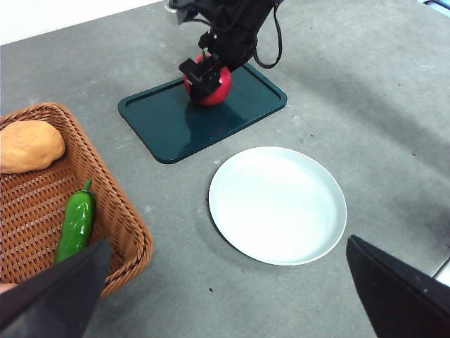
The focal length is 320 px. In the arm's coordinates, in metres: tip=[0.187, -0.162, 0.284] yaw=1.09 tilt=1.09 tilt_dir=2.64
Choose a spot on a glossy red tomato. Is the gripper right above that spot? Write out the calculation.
Glossy red tomato: pixel (219, 95)
Where the gripper would land: below the image
Offset right in the image ≈ -0.010 m
Offset up in the image ≈ 0.386 m
Image right, in the arm's axes = (cos(yaw), sin(yaw)) = (cos(1.09), sin(1.09)) = (0.462, 0.887)
Image up, in the arm's axes = (-sin(yaw), cos(yaw)) = (-0.887, 0.462)
Move = offset right * image right + offset up * image up = -0.010 * (0.462, 0.887) + 0.386 * (-0.887, 0.462) = (-0.347, 0.169) m
New position = tip + move = (0.187, -0.162) + (-0.347, 0.169) = (-0.160, 0.007) m
Length of the move = sqrt((-0.347)^2 + 0.169^2) = 0.386 m
Lined up (within 0.02 m)? 0.386 >= 0.02, so no
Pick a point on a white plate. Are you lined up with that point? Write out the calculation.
White plate: pixel (278, 208)
Where the gripper would land: below the image
Offset right in the image ≈ 0.076 m
Offset up in the image ≈ 0.196 m
Image right, in the arm's axes = (cos(yaw), sin(yaw)) = (cos(1.09), sin(1.09)) = (0.462, 0.887)
Image up, in the arm's axes = (-sin(yaw), cos(yaw)) = (-0.887, 0.462)
Move = offset right * image right + offset up * image up = 0.076 * (0.462, 0.887) + 0.196 * (-0.887, 0.462) = (-0.139, 0.158) m
New position = tip + move = (0.187, -0.162) + (-0.139, 0.158) = (0.048, -0.004) m
Length of the move = sqrt((-0.139)^2 + 0.158^2) = 0.210 m
Lined up (within 0.02 m)? 0.210 >= 0.02, so no
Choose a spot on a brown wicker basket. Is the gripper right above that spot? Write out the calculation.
Brown wicker basket: pixel (35, 196)
Where the gripper would land: below the image
Offset right in the image ≈ -0.244 m
Offset up in the image ≈ 0.194 m
Image right, in the arm's axes = (cos(yaw), sin(yaw)) = (cos(1.09), sin(1.09)) = (0.462, 0.887)
Image up, in the arm's axes = (-sin(yaw), cos(yaw)) = (-0.887, 0.462)
Move = offset right * image right + offset up * image up = -0.244 * (0.462, 0.887) + 0.194 * (-0.887, 0.462) = (-0.285, -0.127) m
New position = tip + move = (0.187, -0.162) + (-0.285, -0.127) = (-0.098, -0.289) m
Length of the move = sqrt((-0.285)^2 + (-0.127)^2) = 0.312 m
Lined up (within 0.02 m)? 0.312 >= 0.02, so no
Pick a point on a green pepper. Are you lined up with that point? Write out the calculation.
Green pepper: pixel (80, 209)
Where the gripper would land: below the image
Offset right in the image ≈ -0.169 m
Offset up in the image ≈ 0.158 m
Image right, in the arm's axes = (cos(yaw), sin(yaw)) = (cos(1.09), sin(1.09)) = (0.462, 0.887)
Image up, in the arm's axes = (-sin(yaw), cos(yaw)) = (-0.887, 0.462)
Move = offset right * image right + offset up * image up = -0.169 * (0.462, 0.887) + 0.158 * (-0.887, 0.462) = (-0.218, -0.077) m
New position = tip + move = (0.187, -0.162) + (-0.218, -0.077) = (-0.031, -0.239) m
Length of the move = sqrt((-0.218)^2 + (-0.077)^2) = 0.231 m
Lined up (within 0.02 m)? 0.231 >= 0.02, so no
